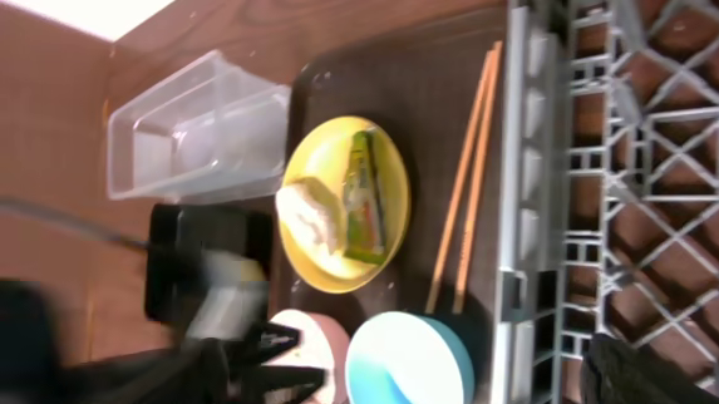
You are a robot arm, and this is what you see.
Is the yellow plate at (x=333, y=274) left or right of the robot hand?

The answer is left.

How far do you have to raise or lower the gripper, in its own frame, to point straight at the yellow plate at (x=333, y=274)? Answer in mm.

The TCP, moving up or down in the gripper's own frame to center on the yellow plate at (x=333, y=274), needs to go 167 millimetres down.

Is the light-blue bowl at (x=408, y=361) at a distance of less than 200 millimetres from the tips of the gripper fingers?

No

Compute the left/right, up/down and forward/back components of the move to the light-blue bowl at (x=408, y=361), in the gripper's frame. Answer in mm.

You'd move 8 millimetres to the right, 206 millimetres down and 223 millimetres forward.

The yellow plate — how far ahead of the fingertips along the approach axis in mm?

It's 315 millimetres.

